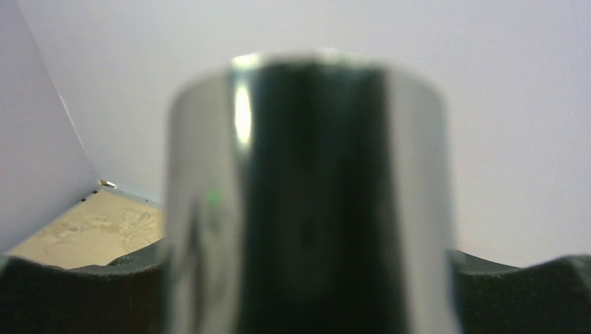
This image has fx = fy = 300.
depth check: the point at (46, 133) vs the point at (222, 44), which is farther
The point at (46, 133)

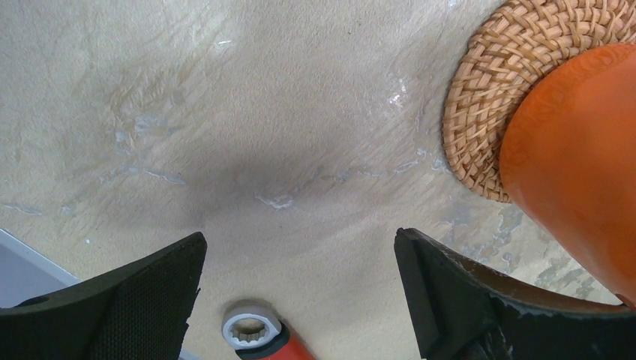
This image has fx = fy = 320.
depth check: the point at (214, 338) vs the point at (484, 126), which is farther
The point at (214, 338)

